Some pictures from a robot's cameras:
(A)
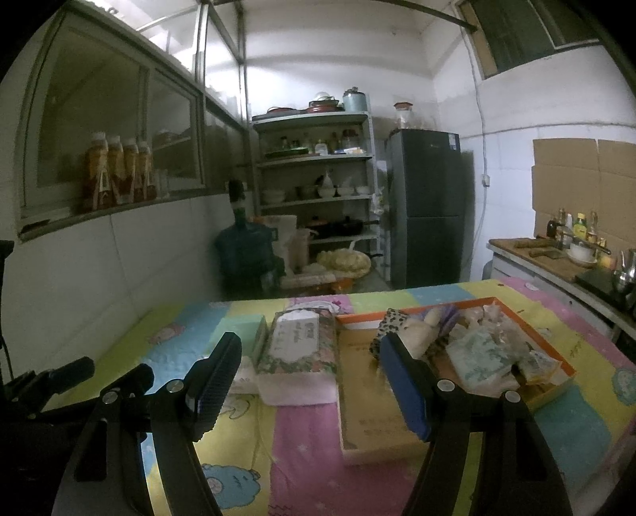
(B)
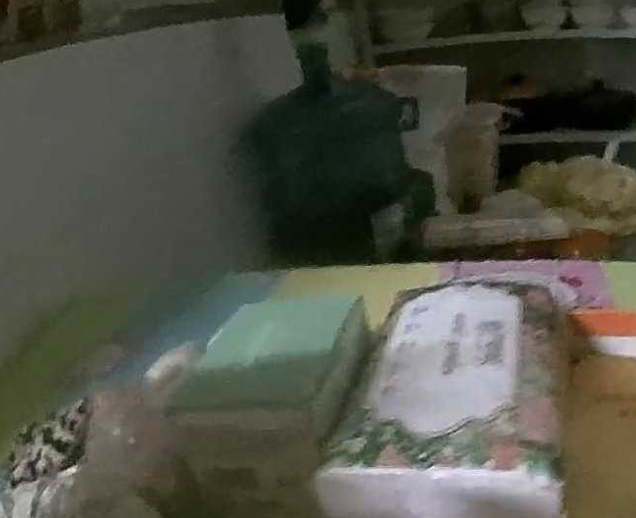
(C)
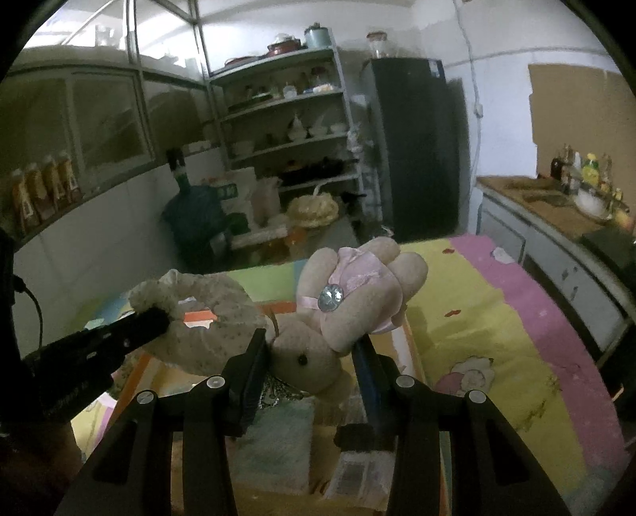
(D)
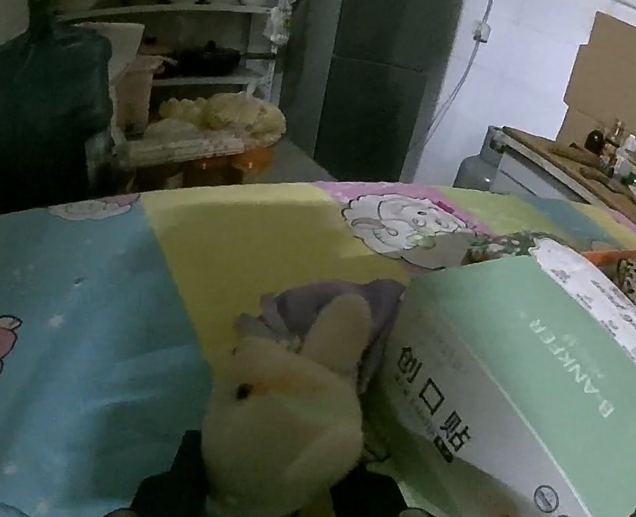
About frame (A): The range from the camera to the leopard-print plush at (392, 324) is 0.312 m.
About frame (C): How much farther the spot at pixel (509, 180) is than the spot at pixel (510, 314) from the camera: 0.526 m.
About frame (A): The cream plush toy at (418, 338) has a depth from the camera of 0.229 m.
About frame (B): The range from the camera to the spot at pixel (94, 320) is 0.520 m.
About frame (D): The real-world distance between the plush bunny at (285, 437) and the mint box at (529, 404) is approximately 0.059 m.
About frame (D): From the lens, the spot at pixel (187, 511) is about 0.073 m away.
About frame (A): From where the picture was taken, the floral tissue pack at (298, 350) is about 0.259 m away.
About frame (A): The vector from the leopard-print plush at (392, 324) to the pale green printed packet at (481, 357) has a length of 0.135 m.
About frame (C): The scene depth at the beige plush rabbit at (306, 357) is 0.106 m.
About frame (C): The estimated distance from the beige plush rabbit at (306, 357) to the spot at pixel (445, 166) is 1.968 m.
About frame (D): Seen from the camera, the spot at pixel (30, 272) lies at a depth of 0.179 m.
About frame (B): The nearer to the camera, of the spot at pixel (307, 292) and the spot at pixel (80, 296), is the spot at pixel (307, 292).
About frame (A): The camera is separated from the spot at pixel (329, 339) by 0.284 m.
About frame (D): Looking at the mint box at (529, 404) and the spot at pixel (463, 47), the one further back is the spot at pixel (463, 47).
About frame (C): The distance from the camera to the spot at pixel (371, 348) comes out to 0.099 m.
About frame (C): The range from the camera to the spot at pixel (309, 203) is 1.184 m.
